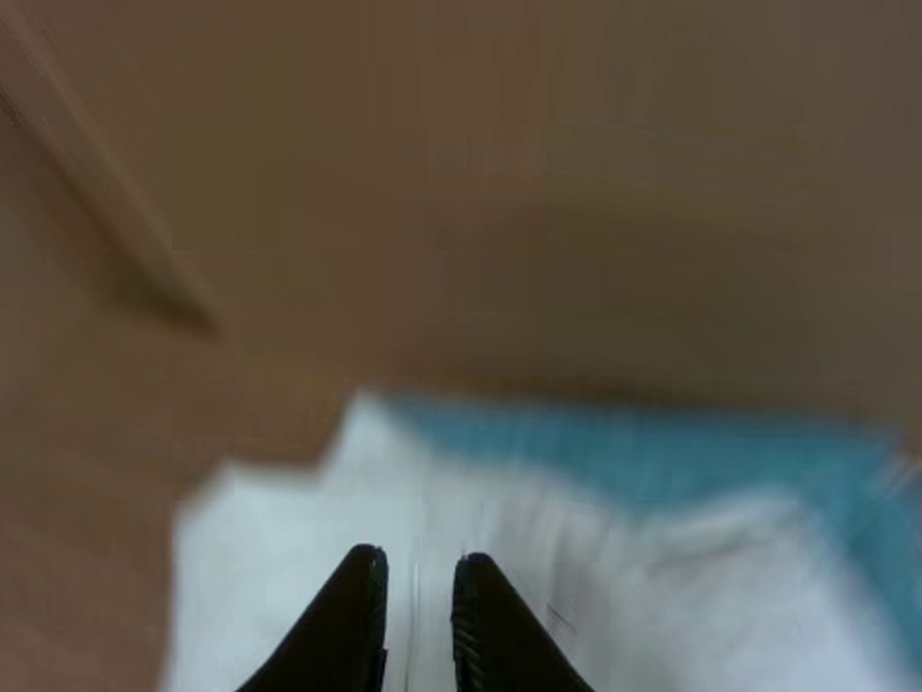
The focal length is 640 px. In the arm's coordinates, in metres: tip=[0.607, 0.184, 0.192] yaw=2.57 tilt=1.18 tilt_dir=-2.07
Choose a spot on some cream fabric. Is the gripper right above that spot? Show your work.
Cream fabric: pixel (655, 599)
Where the gripper would land: below the picture
Gap right in the picture ~ 0.060 m
Gap up in the picture ~ 0.049 m
Picture right, in the arm's axes = (cos(yaw), sin(yaw)) = (cos(2.57), sin(2.57)) = (-0.841, 0.541)
Picture up, in the arm's axes = (-sin(yaw), cos(yaw)) = (-0.541, -0.841)
Move = gap right * picture right + gap up * picture up = 0.060 * (-0.841, 0.541) + 0.049 * (-0.541, -0.841) = (-0.077, -0.009) m
Target = tip + move = (0.607, 0.184) + (-0.077, -0.009) = (0.530, 0.175) m
Length of the move = sqrt((-0.077)**2 + (-0.009)**2) = 0.078 m
Lined up (within 0.02 m)? 0.078 >= 0.02, so no
